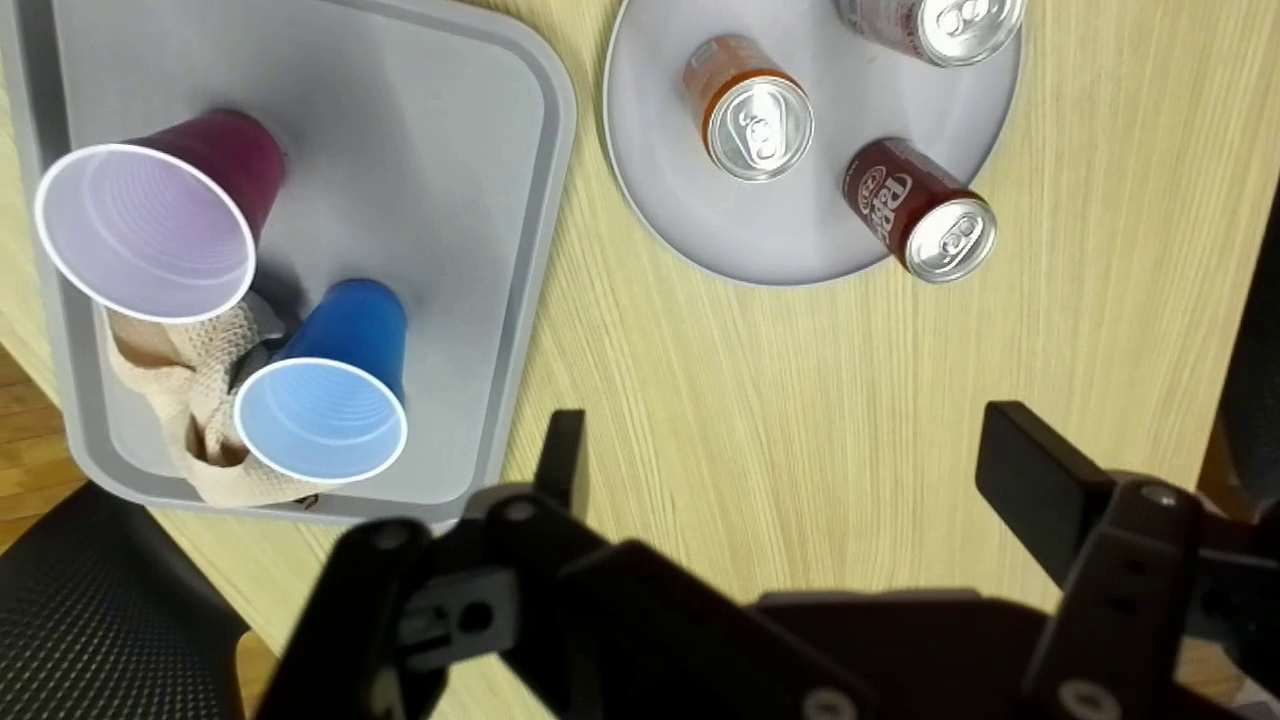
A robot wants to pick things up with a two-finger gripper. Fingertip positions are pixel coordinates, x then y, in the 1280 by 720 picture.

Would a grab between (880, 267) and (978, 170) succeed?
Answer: Yes

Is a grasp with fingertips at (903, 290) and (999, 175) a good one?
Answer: Yes

